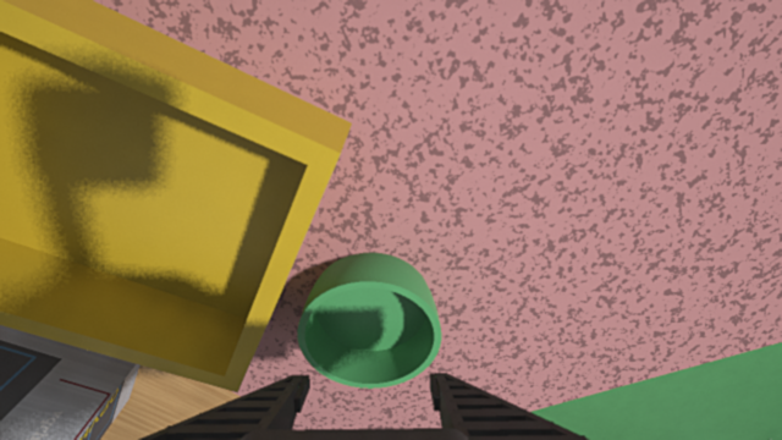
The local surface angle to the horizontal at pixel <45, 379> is 90 degrees.
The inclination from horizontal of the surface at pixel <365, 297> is 0 degrees.
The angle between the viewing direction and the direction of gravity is 27 degrees.
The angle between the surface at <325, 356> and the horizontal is 88 degrees.
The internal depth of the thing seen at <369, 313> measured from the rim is 0.8 inches.
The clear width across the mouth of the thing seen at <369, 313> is 2.4 inches.
